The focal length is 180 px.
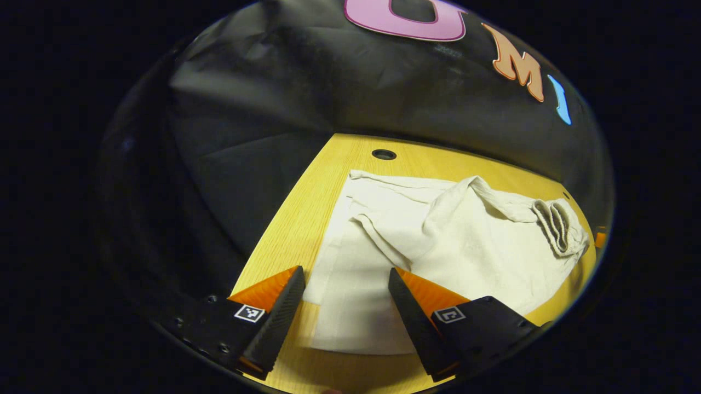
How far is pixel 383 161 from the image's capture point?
331 mm

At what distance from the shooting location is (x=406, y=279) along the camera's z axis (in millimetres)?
115

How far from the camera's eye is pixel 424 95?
0.316 m

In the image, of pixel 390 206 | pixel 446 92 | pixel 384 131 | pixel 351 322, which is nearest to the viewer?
pixel 351 322

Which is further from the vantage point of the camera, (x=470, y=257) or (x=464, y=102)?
(x=464, y=102)

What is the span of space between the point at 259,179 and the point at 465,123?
60.6 cm

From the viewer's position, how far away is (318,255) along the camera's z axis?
0.507ft

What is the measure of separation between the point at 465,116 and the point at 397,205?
0.380 m

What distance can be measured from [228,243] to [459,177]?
0.686 metres

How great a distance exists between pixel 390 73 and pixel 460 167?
29.1cm

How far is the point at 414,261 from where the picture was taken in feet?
0.482

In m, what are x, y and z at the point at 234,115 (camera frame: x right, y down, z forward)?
(-0.292, -0.247, 0.318)

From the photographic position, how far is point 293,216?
0.198 m

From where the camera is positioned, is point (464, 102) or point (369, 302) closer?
point (369, 302)

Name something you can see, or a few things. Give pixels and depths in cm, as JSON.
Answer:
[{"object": "trousers", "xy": [438, 246], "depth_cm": 15.7}]

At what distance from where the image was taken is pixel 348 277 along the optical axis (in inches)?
5.41

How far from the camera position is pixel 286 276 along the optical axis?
0.385 feet

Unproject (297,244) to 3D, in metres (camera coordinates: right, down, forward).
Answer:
(-0.052, 0.050, 0.165)
